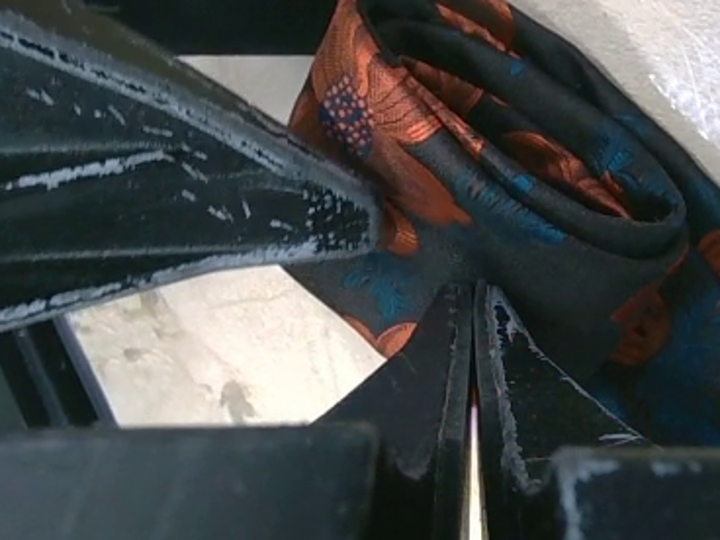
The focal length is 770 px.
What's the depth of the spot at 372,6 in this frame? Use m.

~0.148 m

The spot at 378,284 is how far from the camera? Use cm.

~15.2 cm

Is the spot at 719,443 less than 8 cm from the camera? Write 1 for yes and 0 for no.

0

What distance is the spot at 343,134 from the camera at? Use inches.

~5.4 in

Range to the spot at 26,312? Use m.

~0.130 m

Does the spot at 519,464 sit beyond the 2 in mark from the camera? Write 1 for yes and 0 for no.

1

